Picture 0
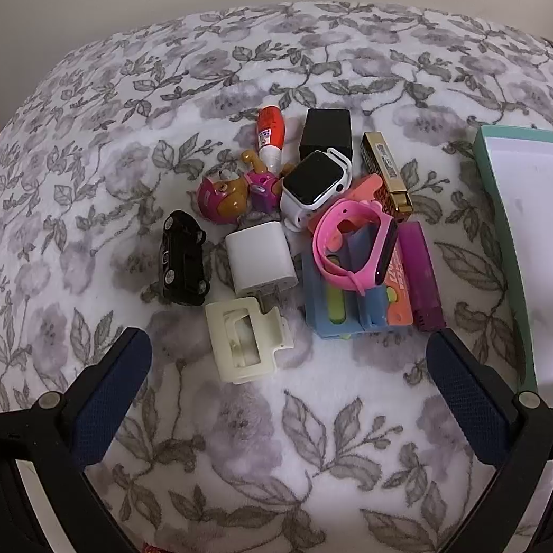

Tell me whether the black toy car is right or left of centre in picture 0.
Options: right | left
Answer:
left
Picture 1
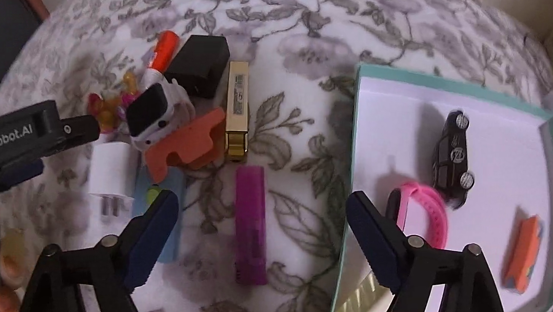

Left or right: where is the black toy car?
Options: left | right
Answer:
right
